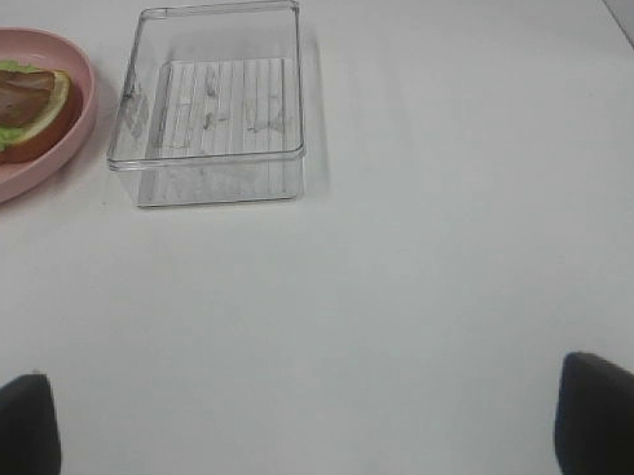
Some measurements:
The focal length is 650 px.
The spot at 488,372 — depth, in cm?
36.7 cm

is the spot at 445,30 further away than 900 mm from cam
no

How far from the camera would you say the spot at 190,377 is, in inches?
14.6 in

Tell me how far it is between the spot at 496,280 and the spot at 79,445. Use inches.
10.3 in

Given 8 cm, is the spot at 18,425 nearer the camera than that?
no

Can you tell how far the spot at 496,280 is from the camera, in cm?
40.7 cm

